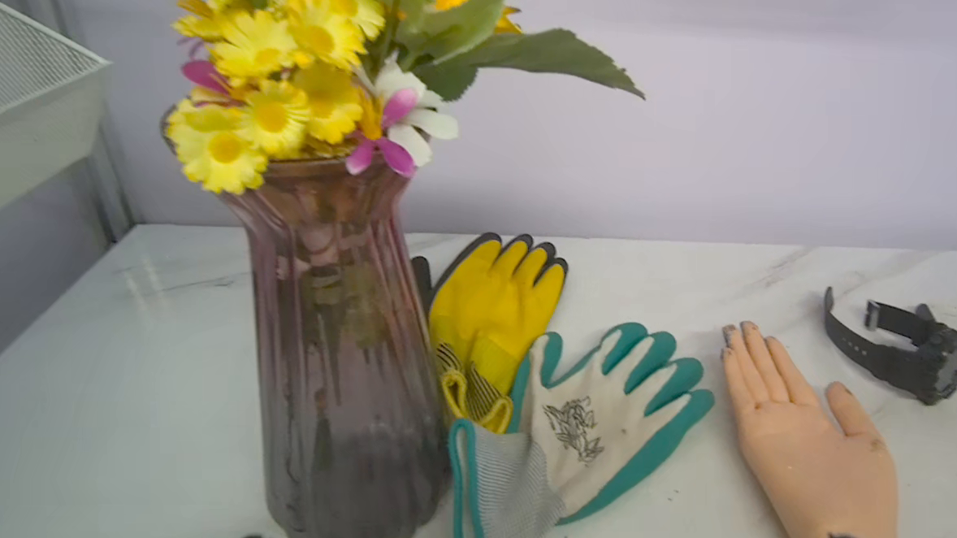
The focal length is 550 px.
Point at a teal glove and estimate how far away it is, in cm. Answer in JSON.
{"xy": [601, 418], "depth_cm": 35.6}
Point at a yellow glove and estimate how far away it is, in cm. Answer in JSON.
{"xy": [498, 290], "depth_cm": 45.2}
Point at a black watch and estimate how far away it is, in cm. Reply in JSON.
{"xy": [926, 371], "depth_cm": 39.2}
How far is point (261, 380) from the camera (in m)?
0.246
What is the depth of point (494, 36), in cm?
19.2
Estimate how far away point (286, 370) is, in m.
0.233
